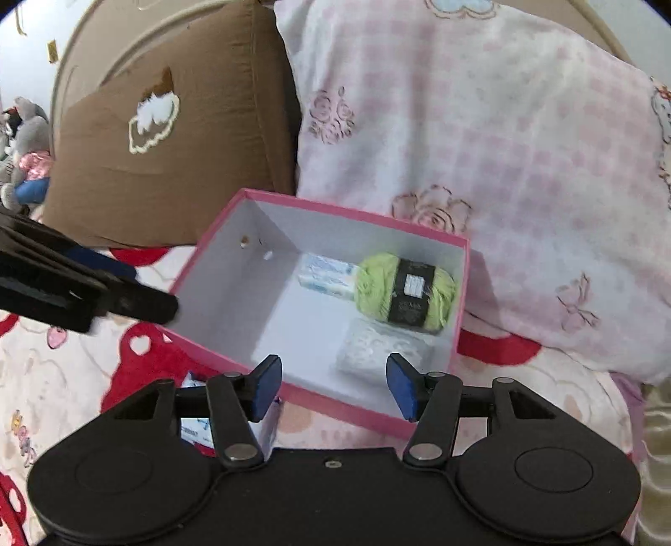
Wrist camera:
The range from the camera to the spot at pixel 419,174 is 31.9cm.
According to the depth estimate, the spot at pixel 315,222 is 37.7cm from the camera.
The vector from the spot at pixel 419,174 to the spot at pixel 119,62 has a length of 63.1cm.
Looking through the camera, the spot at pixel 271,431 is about 31.5cm away.
